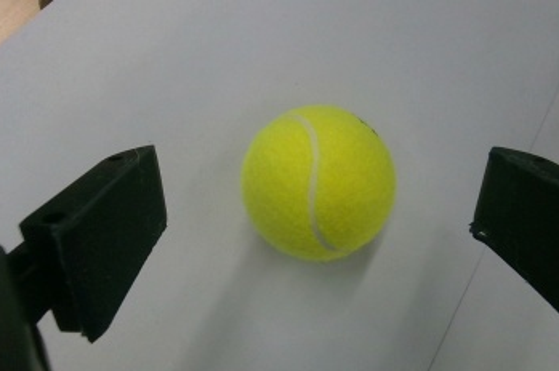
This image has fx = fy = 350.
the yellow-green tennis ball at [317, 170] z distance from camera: 12.2 centimetres
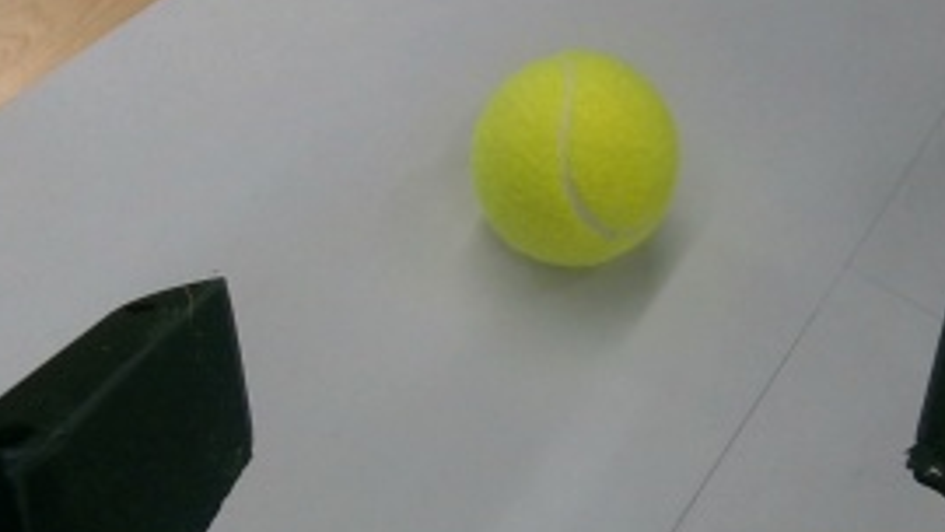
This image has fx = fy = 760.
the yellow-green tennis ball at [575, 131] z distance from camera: 21.5 centimetres
